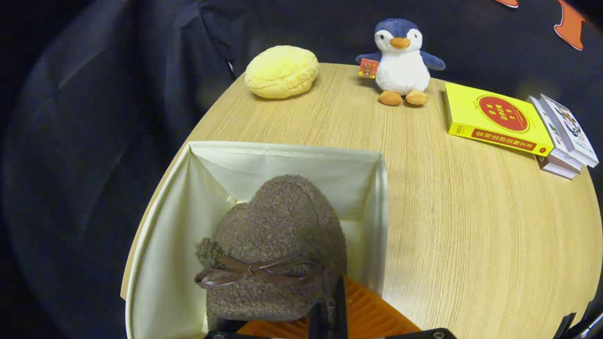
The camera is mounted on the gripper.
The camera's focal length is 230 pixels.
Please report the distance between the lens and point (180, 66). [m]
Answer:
Approximately 0.653 meters
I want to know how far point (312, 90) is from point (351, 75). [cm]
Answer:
Approximately 12.4 centimeters
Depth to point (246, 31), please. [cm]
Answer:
Approximately 69.2 centimeters
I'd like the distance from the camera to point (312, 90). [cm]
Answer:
Approximately 50.6 centimeters
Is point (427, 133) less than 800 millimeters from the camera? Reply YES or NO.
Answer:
YES
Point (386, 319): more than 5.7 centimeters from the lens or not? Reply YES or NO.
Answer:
YES
